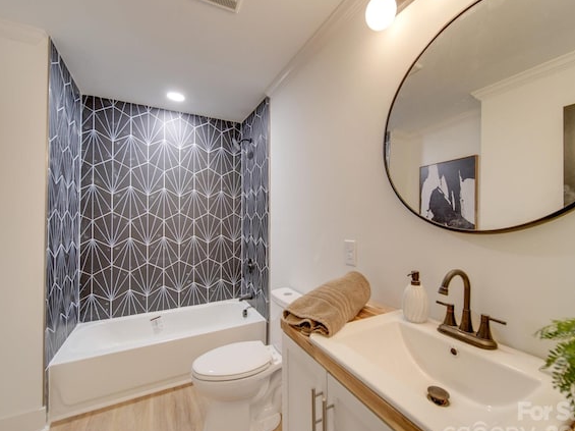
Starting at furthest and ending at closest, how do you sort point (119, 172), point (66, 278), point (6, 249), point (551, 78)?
point (119, 172) > point (66, 278) > point (6, 249) > point (551, 78)

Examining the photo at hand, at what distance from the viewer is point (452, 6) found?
0.97m

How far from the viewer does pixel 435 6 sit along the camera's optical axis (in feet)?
3.37

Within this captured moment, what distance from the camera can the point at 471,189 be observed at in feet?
2.89

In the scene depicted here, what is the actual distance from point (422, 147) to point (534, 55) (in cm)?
40

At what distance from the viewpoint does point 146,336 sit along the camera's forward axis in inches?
103

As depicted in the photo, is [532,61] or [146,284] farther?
[146,284]

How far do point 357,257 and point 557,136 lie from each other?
886 millimetres

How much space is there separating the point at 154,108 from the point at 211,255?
1654mm

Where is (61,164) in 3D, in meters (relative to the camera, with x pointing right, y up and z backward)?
(-1.66, 0.38, -2.03)

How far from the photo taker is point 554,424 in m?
0.49

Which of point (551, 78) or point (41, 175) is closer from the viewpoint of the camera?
point (551, 78)

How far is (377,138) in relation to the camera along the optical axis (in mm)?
1277

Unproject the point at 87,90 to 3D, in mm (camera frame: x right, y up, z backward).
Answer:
(-1782, 1119, -2459)

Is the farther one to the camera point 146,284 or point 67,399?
point 146,284

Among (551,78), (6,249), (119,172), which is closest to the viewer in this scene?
(551,78)

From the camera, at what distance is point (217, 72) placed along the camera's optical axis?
6.87 ft

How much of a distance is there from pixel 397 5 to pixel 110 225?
2.86 meters

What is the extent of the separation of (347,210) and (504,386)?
3.09 feet

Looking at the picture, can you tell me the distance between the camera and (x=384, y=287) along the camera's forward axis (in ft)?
4.00

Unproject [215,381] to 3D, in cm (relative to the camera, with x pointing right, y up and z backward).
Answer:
(-40, -92, -149)

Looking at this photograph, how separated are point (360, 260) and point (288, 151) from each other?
1.10m

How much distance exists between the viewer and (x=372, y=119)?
1.30m
